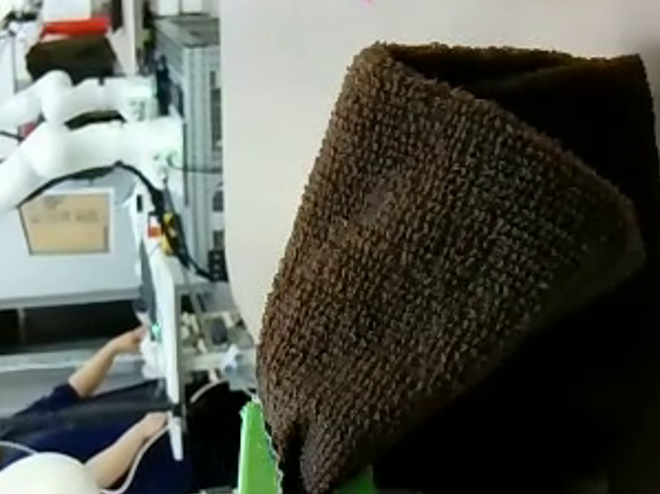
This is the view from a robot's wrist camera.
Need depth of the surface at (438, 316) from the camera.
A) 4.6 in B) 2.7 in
A)
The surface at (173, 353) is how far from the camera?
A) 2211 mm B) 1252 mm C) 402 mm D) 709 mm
A)
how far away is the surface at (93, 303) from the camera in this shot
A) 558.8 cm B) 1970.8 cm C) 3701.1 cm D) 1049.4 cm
A)
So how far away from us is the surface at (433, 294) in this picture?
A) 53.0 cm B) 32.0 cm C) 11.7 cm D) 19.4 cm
C)
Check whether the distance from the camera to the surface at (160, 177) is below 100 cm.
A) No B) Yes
A)
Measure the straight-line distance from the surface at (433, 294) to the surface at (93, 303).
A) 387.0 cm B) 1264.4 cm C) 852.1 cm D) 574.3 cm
D)
